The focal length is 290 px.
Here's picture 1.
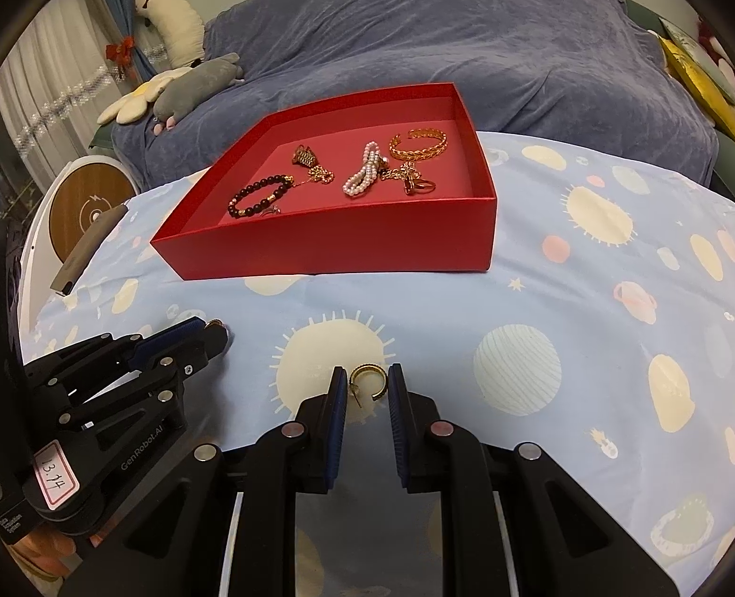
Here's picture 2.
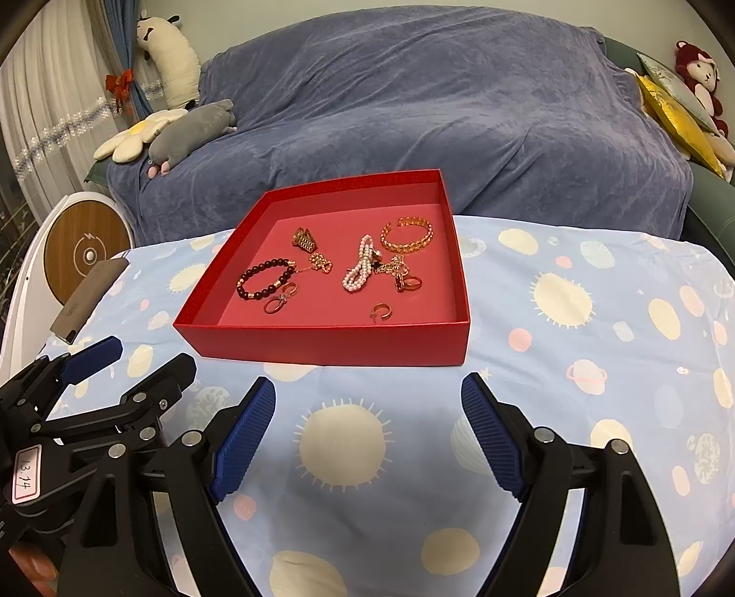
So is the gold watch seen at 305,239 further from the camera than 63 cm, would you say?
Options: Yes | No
No
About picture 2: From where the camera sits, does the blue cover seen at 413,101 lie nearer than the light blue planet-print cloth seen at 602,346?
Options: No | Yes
No
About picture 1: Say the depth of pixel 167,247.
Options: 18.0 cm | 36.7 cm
18.0 cm
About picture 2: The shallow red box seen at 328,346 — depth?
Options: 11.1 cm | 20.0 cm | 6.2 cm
20.0 cm
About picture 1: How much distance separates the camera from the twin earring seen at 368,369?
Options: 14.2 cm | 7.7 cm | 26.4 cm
14.2 cm
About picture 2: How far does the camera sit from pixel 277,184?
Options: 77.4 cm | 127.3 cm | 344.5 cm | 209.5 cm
77.4 cm
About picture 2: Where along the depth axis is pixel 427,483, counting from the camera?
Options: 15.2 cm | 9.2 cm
15.2 cm
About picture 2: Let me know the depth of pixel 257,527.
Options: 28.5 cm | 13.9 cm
13.9 cm
